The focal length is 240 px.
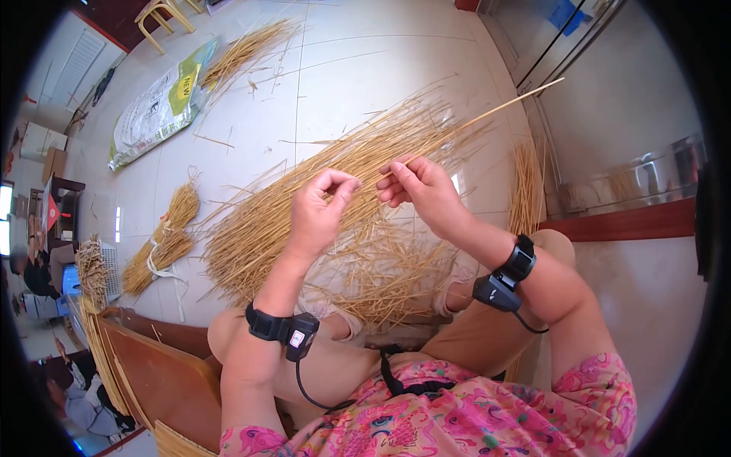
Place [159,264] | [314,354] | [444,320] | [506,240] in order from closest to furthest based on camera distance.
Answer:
1. [506,240]
2. [314,354]
3. [444,320]
4. [159,264]

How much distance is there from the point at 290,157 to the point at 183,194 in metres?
0.46

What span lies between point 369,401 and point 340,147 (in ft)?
2.27

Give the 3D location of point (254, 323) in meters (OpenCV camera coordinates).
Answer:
(-0.132, 0.130, 0.260)

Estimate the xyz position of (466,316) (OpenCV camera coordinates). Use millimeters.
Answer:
(207, 178, 384)

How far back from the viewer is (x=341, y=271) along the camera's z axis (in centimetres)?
69.5

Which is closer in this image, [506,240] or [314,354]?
[506,240]

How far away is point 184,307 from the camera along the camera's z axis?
0.75 metres

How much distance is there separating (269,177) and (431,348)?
2.284 ft

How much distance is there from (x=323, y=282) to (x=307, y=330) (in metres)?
0.43

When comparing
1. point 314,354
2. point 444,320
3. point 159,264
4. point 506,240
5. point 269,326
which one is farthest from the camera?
point 159,264

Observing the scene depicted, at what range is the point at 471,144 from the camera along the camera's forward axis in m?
0.70

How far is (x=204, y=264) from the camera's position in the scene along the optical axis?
75.0 cm

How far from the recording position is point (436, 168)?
0.27 m

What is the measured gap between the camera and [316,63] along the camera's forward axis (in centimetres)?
78.1

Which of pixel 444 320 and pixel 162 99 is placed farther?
pixel 162 99

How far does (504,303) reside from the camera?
0.790ft

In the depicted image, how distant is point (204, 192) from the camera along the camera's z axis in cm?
78.0

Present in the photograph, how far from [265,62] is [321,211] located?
3.107 feet

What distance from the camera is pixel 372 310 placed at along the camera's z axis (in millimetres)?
658

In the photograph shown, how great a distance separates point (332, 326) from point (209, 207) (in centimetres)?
63.3

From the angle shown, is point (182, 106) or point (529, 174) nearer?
point (529, 174)

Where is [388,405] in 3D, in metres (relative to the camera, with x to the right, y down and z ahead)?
(0.042, 0.242, 0.237)
